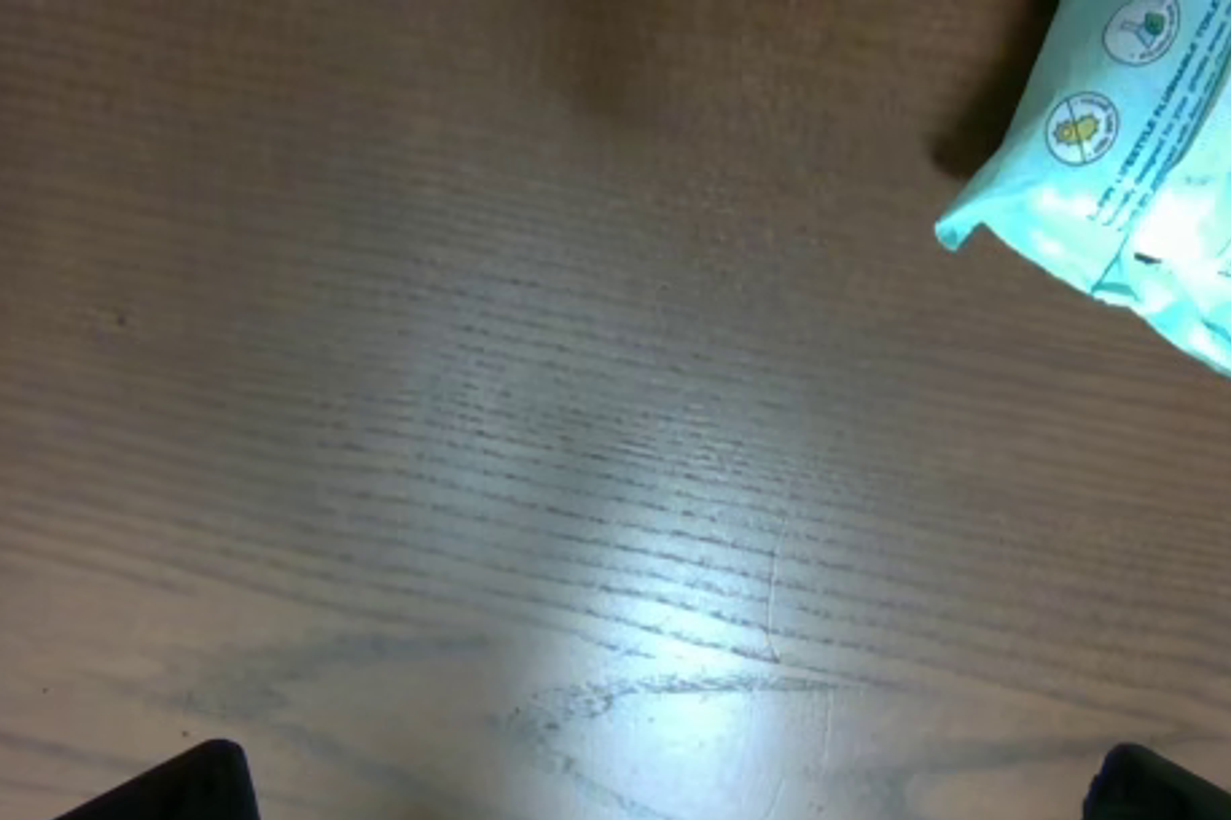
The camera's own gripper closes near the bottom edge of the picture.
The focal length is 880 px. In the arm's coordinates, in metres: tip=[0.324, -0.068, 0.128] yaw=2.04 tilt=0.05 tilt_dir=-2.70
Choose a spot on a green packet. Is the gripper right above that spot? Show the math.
Green packet: at (1213, 111)
Going straight down, the gripper lands at: (658, 396)
Gap right in the picture ≈ 0.105 m
Gap up in the picture ≈ 0.069 m
Picture right, in the arm's axes = (cos(yaw), sin(yaw)) = (cos(2.04), sin(2.04)) = (-0.452, 0.892)
Picture up, in the arm's axes = (-sin(yaw), cos(yaw)) = (-0.892, -0.452)
Move = gap right × picture right + gap up × picture up = 0.105 × (-0.452, 0.892) + 0.069 × (-0.892, -0.452) = (-0.109, 0.062) m
New position = tip + move = (0.324, -0.068) + (-0.109, 0.062) = (0.215, -0.006) m
Distance to move = √((-0.109)² + 0.062²) = 0.125 m
Lined up (within 0.02 m)? 0.125 ≥ 0.02, so no
